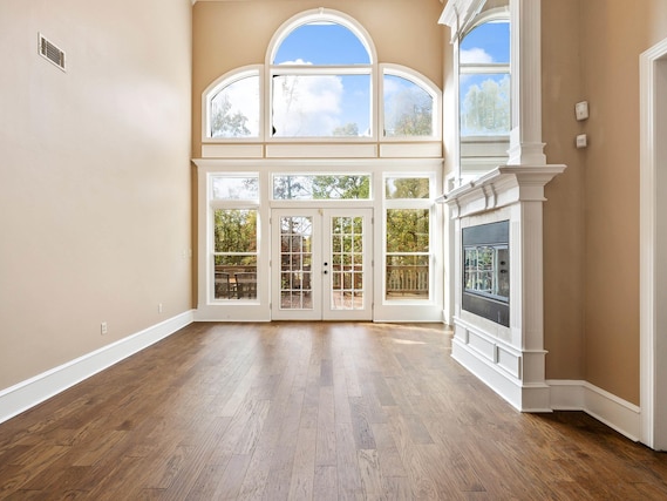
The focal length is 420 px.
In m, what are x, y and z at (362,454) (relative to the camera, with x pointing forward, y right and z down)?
(2.50, 0.17, 1.21)

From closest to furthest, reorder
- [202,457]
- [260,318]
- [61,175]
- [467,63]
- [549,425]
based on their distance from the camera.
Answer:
1. [202,457]
2. [549,425]
3. [61,175]
4. [467,63]
5. [260,318]

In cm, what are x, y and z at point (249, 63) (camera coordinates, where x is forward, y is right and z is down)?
(732, -148, -326)

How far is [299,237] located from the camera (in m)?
7.41

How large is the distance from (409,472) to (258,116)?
6463mm

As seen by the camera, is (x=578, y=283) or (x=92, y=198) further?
(x=92, y=198)

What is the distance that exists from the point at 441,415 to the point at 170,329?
4456mm

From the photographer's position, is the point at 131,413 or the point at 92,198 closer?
the point at 131,413

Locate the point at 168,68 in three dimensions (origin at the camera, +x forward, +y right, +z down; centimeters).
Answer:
(622, -247, -271)

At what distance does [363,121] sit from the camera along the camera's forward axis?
24.3 ft

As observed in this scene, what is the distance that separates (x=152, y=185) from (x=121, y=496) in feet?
14.5

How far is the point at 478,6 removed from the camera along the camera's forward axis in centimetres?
442

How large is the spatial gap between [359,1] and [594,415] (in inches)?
278

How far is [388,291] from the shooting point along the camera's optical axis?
24.1 ft

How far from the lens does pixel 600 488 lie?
85.0 inches

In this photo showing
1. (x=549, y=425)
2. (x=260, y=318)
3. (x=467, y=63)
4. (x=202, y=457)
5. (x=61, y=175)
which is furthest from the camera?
(x=260, y=318)

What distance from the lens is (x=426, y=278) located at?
7348 millimetres

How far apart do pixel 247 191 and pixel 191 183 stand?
970 millimetres

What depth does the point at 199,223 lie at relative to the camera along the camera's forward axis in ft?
23.7

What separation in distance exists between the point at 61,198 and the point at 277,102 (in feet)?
14.9

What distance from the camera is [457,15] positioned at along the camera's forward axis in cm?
500

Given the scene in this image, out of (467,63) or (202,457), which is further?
(467,63)

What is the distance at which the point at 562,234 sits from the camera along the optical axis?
332 cm
